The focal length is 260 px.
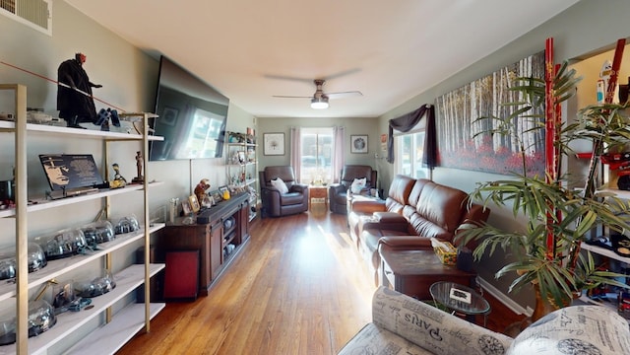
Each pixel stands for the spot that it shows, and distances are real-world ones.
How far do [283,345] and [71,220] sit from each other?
168 centimetres

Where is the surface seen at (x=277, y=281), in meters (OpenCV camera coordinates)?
(-0.42, 1.15, 2.89)

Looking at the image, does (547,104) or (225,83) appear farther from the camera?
(225,83)

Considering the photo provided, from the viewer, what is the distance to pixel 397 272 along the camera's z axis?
197 cm

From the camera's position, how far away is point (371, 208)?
13.6ft

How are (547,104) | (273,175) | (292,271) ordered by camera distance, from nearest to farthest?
(547,104) < (292,271) < (273,175)

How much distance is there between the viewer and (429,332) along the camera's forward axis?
48.1 inches

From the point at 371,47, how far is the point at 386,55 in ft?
0.89

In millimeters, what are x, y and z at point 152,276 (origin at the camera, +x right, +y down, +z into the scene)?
(-1404, 853, 2260)

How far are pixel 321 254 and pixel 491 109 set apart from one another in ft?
8.54

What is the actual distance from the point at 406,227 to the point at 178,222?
2.61 meters

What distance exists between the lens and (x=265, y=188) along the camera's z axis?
5.95m

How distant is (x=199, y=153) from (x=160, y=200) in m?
0.78

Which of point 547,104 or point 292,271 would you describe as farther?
point 292,271

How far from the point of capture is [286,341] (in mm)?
1956

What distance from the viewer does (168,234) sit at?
2.60 meters

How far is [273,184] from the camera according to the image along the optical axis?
19.7 ft

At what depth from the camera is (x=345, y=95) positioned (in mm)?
3496

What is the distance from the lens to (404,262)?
7.04ft

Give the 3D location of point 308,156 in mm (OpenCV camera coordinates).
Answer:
(-175, -577, 7152)

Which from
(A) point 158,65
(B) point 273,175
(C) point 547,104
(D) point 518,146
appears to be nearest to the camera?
(C) point 547,104

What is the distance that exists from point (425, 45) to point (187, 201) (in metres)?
2.89

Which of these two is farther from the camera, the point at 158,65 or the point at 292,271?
the point at 292,271
